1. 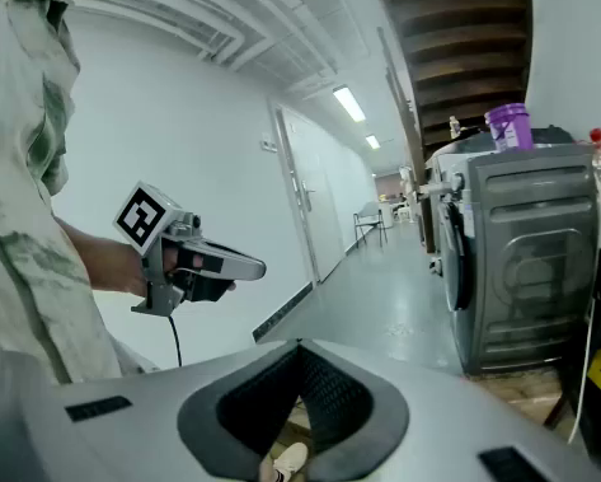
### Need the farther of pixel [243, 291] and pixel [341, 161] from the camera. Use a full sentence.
Comparing pixel [341, 161] and pixel [243, 291], the more distant object is pixel [341, 161].

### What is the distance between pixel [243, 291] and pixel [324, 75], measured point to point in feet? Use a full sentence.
The estimated distance from pixel [324, 75] to pixel [243, 291] is 9.2 feet.

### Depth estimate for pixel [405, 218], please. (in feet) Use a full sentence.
Measured from the camera, pixel [405, 218] is 14.6 feet away.

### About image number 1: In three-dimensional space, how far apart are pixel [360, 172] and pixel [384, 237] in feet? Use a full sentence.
From pixel [360, 172] to pixel [384, 237] it is 5.5 feet.

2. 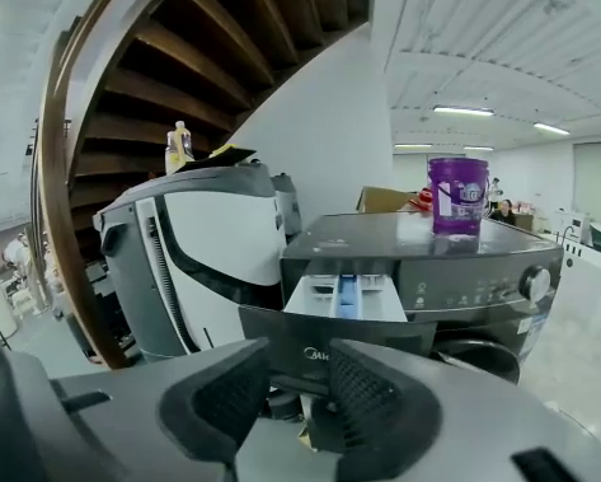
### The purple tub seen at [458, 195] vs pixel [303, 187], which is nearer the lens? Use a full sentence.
Between the purple tub seen at [458, 195] and pixel [303, 187], the one more in the foreground is the purple tub seen at [458, 195].

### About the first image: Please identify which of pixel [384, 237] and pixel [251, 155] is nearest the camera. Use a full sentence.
Looking at pixel [384, 237] and pixel [251, 155], what sits nearer the lens is pixel [251, 155].

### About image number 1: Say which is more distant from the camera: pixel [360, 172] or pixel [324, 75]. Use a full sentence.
Ranking pixel [360, 172] and pixel [324, 75] by depth, the farther comes out as pixel [360, 172].

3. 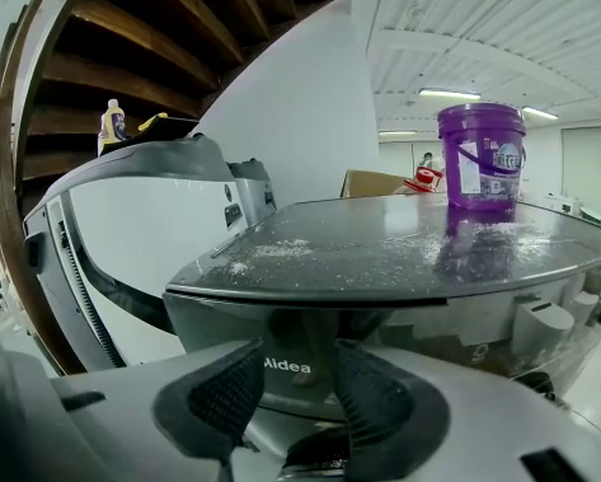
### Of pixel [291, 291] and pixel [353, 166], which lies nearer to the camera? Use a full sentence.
The nearer to the camera, of pixel [291, 291] and pixel [353, 166], is pixel [291, 291].

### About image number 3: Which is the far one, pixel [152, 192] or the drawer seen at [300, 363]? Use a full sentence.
Out of pixel [152, 192] and the drawer seen at [300, 363], the one further from the camera is pixel [152, 192].

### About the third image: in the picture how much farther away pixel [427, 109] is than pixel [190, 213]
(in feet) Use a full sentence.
The distance from the camera to pixel [427, 109] minus the distance to pixel [190, 213] comes out to 9.0 feet.

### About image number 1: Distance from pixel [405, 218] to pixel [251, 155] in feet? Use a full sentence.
Taking depth into account, pixel [251, 155] and pixel [405, 218] are 13.8 feet apart.

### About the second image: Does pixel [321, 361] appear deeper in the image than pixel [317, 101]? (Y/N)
N.

